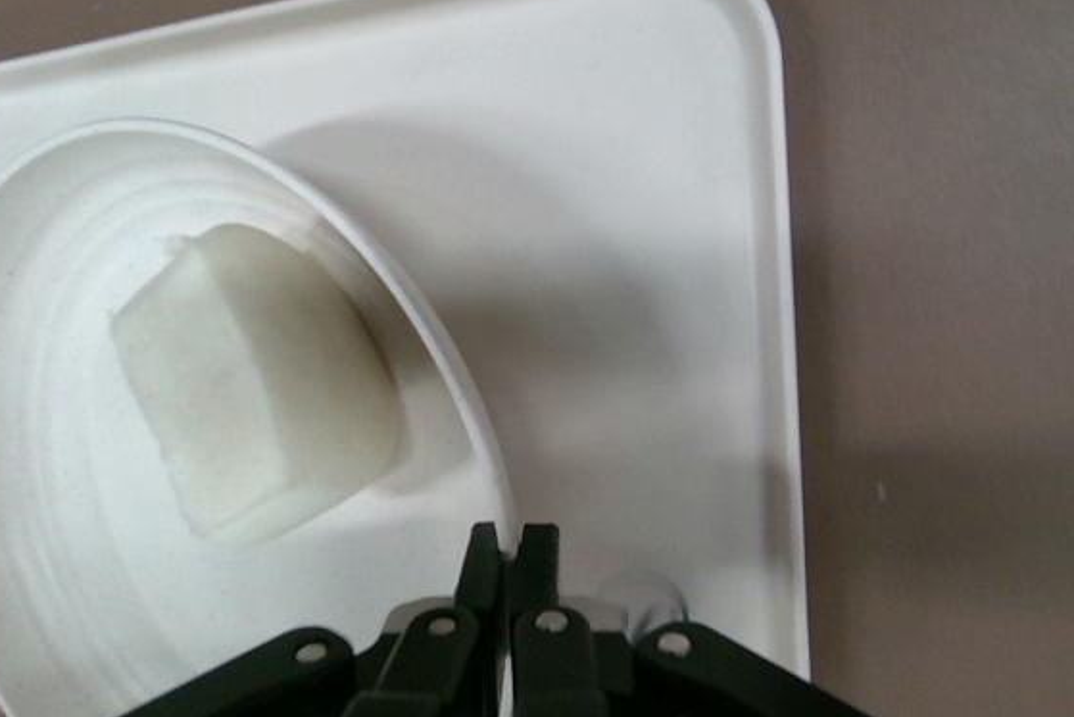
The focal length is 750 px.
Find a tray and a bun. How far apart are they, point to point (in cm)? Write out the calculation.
Tray: at (615, 156), depth: about 18.5 cm
Bun: at (254, 398), depth: about 17.1 cm
Difference across the image: about 10.3 cm
Depth difference = 18.5 - 17.1 = 1.4 cm
Total distance = sqrt(difference across the image^2 + depth difference^2) = sqrt(10.3^2 + 1.4^2) = 10.4 cm
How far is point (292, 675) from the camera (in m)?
0.103
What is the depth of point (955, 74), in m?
0.164
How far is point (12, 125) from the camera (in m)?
0.260
